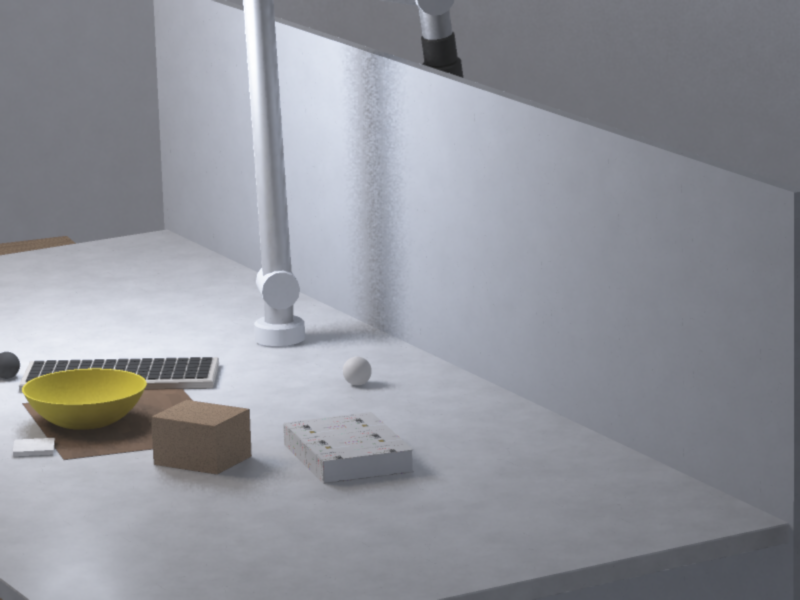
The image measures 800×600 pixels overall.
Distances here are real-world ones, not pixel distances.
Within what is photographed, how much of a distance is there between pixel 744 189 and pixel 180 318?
4.592ft

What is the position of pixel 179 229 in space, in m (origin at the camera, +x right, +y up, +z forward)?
(-0.401, 0.128, 6.270)

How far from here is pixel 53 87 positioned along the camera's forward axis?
7.859 meters

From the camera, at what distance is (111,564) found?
179.29 inches

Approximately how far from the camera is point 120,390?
522.4 cm

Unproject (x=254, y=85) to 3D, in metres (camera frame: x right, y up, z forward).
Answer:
(-0.230, 0.339, 5.441)

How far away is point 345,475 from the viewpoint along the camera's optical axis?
15.963ft

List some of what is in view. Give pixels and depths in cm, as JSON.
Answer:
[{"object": "book", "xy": [348, 447], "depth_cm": 490.4}, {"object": "box", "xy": [201, 437], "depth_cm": 490.7}]

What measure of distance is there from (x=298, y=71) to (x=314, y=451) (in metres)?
1.039

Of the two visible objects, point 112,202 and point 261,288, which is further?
point 112,202

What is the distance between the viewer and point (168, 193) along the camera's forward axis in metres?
6.289

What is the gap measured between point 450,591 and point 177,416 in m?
0.681

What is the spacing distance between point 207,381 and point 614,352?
0.702 meters

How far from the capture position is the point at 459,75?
5469 millimetres

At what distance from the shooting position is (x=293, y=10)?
7.555m

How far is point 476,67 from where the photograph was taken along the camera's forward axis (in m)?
7.407

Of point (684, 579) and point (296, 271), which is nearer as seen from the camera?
point (684, 579)

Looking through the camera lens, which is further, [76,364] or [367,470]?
[76,364]
